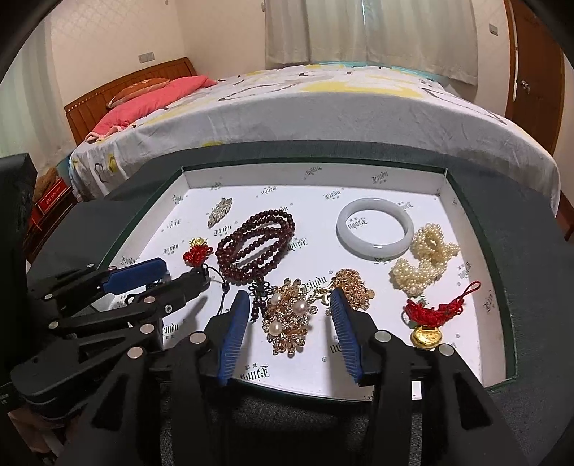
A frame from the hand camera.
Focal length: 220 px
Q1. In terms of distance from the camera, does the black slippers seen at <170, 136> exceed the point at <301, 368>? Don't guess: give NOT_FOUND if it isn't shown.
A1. NOT_FOUND

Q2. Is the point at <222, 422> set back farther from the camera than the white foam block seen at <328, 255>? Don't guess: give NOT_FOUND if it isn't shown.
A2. NOT_FOUND

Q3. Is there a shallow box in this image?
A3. Yes.

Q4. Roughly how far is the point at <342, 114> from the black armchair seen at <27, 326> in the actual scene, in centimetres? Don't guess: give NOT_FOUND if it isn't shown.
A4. NOT_FOUND

